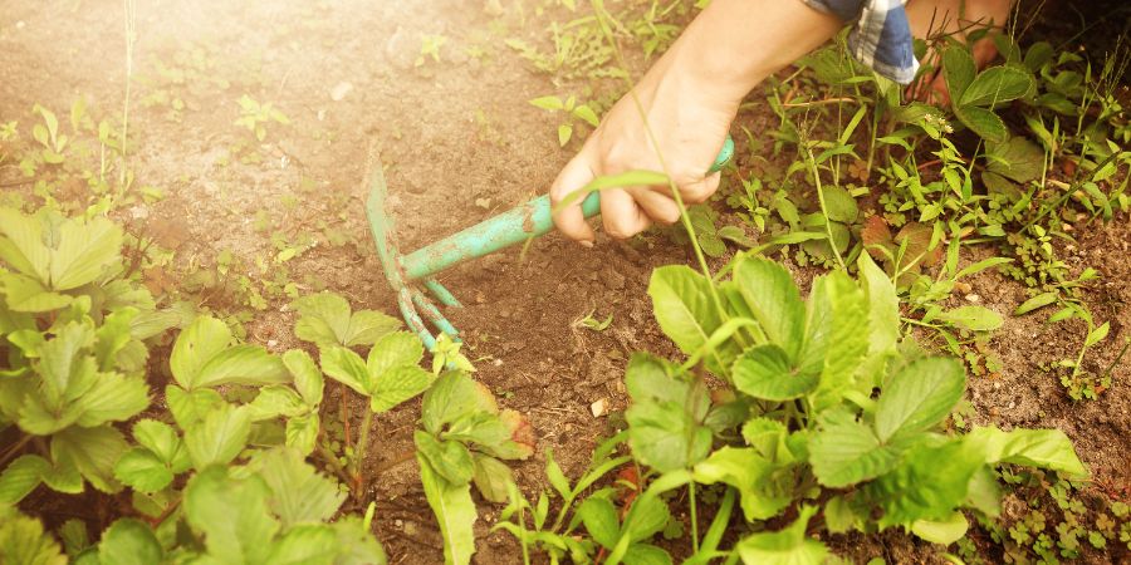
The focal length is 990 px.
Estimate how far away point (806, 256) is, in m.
0.672
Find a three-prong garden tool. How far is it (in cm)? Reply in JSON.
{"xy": [461, 249], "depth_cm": 61.4}
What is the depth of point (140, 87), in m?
0.743
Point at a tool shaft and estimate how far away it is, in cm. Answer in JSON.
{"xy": [489, 235], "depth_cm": 60.7}
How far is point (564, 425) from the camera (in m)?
0.606
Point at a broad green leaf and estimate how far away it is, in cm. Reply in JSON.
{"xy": [1027, 448], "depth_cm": 52.9}
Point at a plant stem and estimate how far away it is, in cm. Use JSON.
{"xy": [361, 450], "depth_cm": 54.7}
